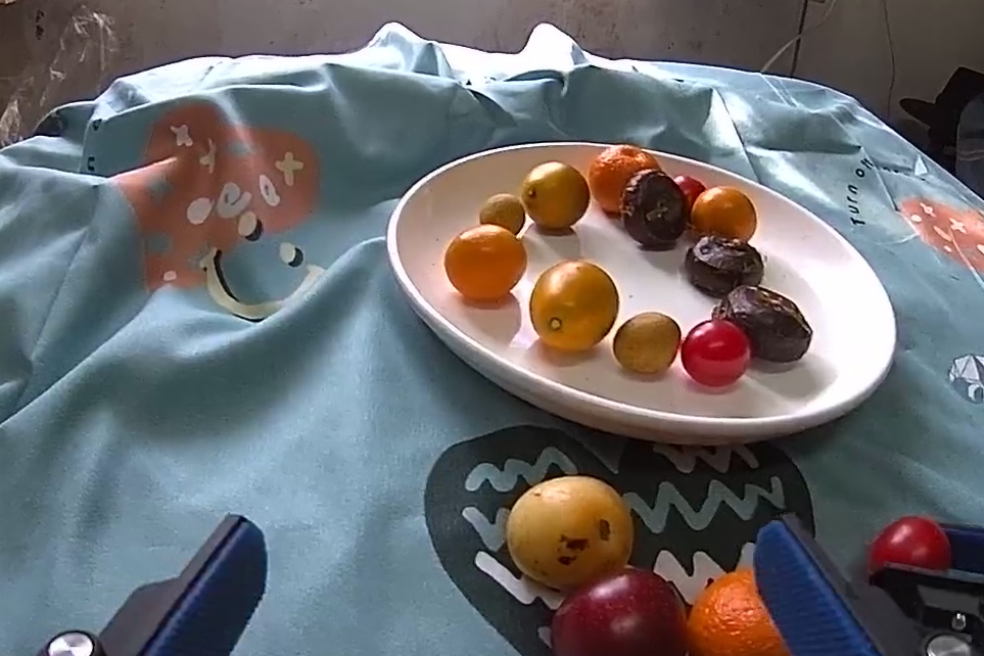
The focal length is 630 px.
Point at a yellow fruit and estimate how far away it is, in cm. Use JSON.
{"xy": [572, 296], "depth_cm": 25.1}
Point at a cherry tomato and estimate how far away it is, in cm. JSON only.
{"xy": [714, 352], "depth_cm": 25.0}
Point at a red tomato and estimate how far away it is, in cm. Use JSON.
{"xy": [914, 541], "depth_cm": 17.8}
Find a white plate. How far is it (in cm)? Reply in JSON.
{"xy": [811, 264], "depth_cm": 33.9}
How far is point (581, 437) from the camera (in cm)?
23.4
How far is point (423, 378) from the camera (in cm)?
26.0
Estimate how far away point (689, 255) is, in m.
0.323
